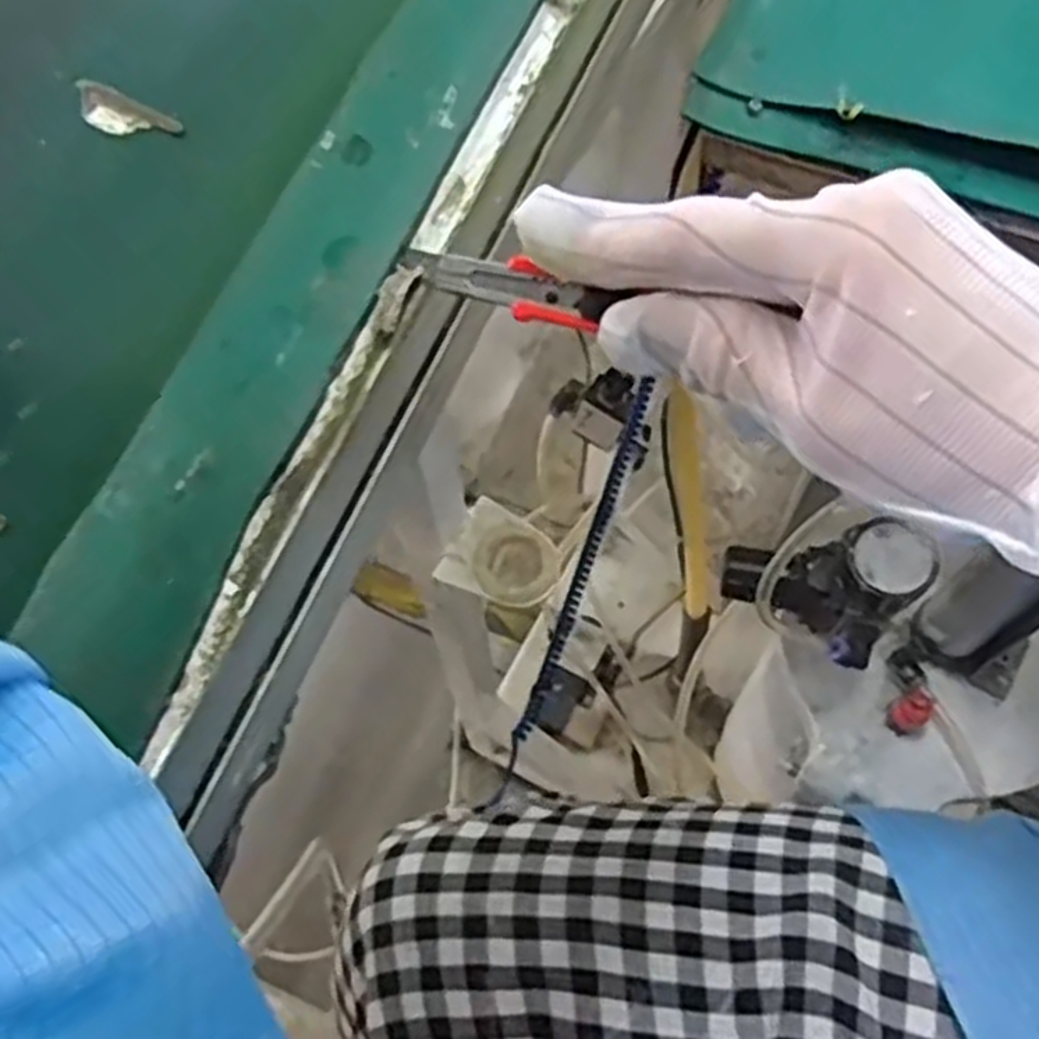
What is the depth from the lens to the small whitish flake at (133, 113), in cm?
31.8
